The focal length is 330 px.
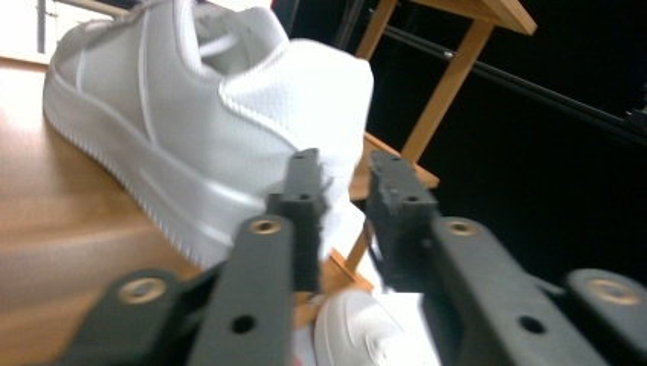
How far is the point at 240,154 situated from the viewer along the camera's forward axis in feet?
0.39

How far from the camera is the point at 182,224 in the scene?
0.473ft

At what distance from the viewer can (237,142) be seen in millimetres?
117

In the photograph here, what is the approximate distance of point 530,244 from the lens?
105.7cm

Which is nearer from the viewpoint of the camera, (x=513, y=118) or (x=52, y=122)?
(x=52, y=122)

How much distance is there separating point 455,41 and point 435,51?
0.07 meters

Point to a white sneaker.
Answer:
[189, 115]

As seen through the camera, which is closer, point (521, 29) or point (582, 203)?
point (521, 29)

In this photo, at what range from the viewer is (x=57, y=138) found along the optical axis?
0.19 meters

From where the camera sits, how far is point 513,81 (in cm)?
106.5

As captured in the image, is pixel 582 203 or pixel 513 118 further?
pixel 513 118

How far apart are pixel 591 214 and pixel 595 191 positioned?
2.68 inches

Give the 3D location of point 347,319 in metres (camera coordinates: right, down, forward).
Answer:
(0.024, 0.141, 0.341)

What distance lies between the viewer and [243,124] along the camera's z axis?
115mm

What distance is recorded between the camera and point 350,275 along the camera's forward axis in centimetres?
47.6

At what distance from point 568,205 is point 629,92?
34.2 cm

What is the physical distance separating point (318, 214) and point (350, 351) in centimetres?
27.7

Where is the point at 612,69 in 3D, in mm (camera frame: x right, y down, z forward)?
(807, -319, 919)
